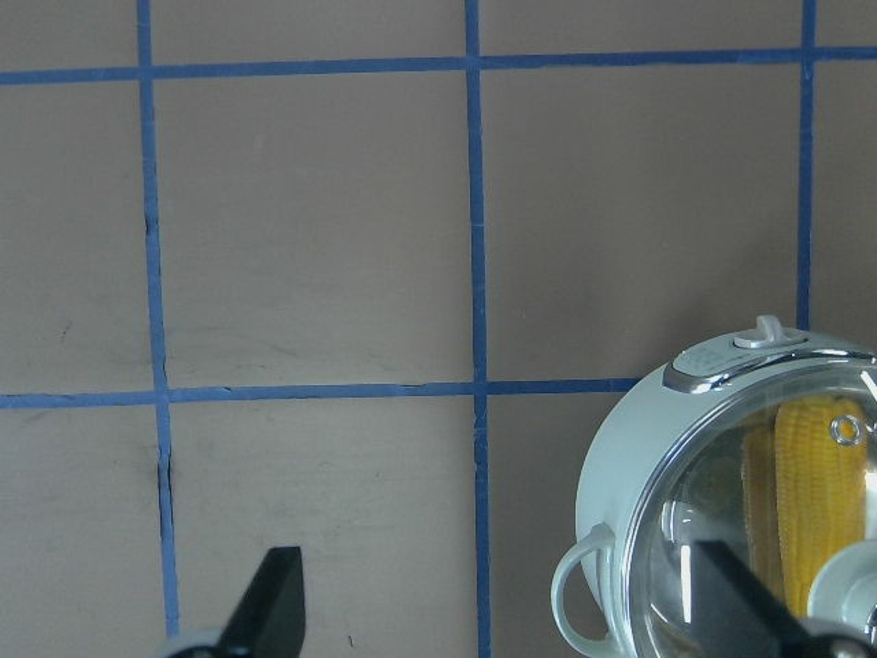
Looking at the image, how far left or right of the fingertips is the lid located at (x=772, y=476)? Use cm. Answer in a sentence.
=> I need to move sideways to line up with the lid located at (x=772, y=476), and the move is 20.0 centimeters to the right.
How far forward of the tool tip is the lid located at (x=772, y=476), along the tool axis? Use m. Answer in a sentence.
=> The approach depth from the fingertips to the lid located at (x=772, y=476) is about 0.242 meters.
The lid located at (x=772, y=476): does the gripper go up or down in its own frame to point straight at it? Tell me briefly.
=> Move the gripper down.
